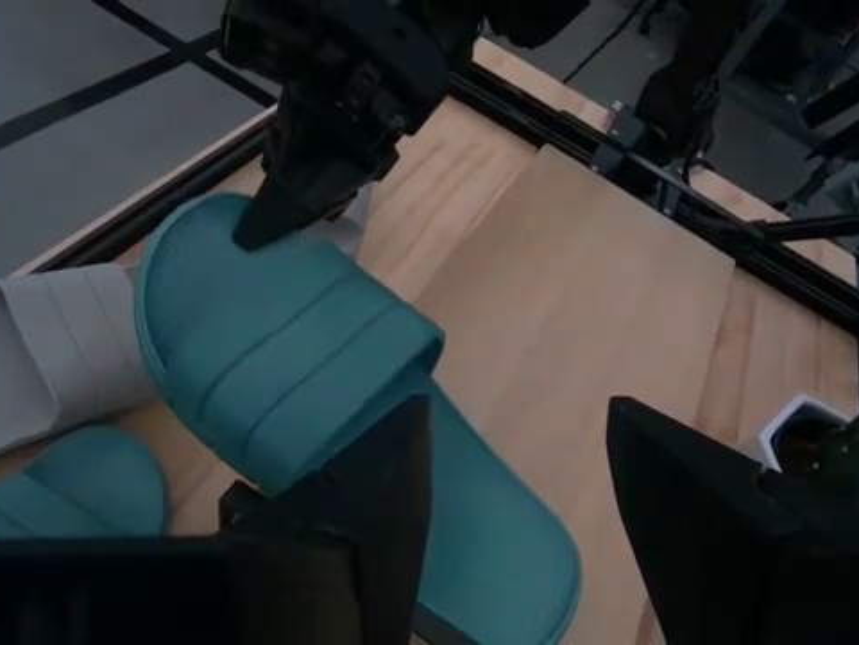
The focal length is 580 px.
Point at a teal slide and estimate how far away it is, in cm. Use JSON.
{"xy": [287, 348], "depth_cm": 25.9}
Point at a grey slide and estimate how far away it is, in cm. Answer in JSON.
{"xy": [27, 369], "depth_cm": 36.8}
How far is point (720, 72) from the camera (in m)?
0.597
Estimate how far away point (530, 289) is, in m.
0.411
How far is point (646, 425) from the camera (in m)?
0.089
